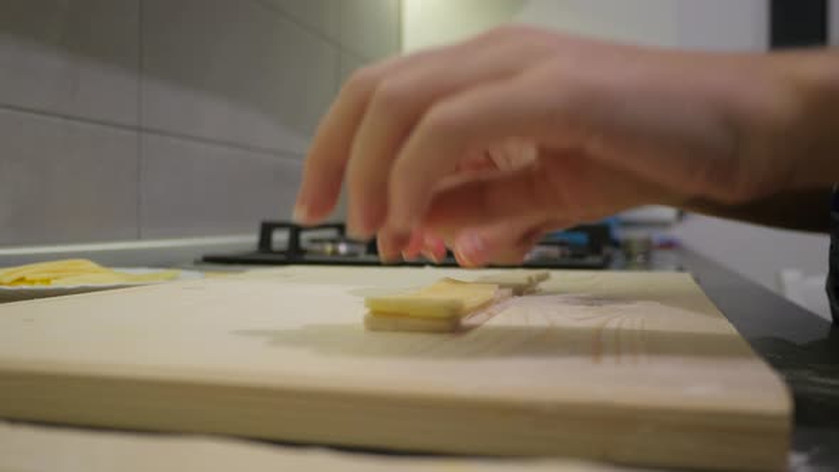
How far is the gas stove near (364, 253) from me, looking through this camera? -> 140.8 cm
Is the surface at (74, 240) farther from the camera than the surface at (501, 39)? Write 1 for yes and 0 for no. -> 1
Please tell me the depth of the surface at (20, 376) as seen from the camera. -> 60.4 cm
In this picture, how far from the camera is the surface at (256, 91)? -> 161.8 cm
